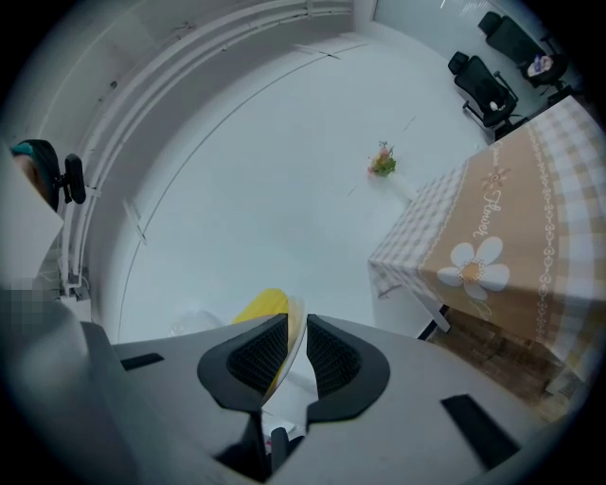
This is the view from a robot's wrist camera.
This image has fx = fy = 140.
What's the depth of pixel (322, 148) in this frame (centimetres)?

76.3 centimetres.

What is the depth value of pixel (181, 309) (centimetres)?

81.4 centimetres.

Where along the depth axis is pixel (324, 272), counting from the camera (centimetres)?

76.2 centimetres.

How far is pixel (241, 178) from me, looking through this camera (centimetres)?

80.7 centimetres.

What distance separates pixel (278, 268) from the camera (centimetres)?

77.8 centimetres.

